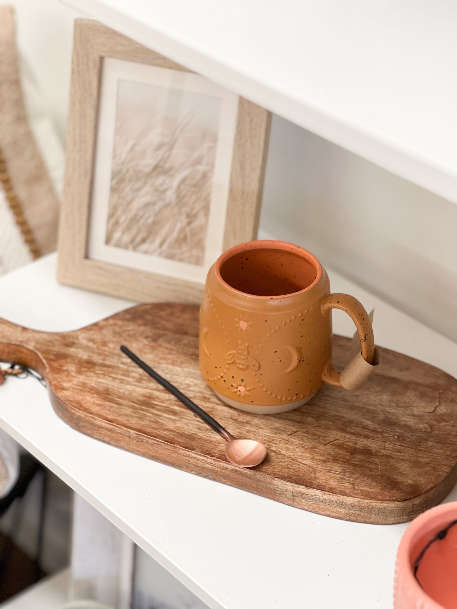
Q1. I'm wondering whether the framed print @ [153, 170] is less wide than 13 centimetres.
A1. No

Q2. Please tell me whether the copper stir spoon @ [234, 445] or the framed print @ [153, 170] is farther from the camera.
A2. The framed print

